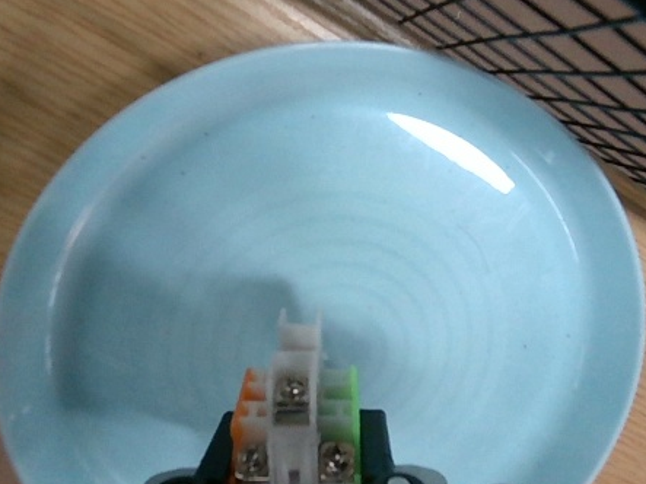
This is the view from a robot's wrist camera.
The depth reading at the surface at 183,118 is 144mm.
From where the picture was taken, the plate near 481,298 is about 177mm away.
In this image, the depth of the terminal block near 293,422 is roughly 128mm.
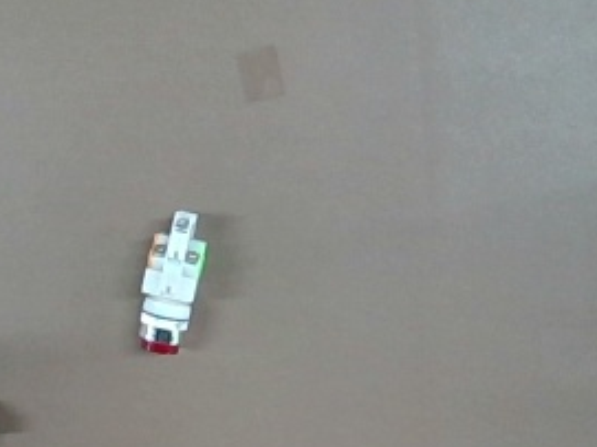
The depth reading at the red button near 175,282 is 479mm.
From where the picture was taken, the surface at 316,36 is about 514mm away.
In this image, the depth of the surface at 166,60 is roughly 508mm.
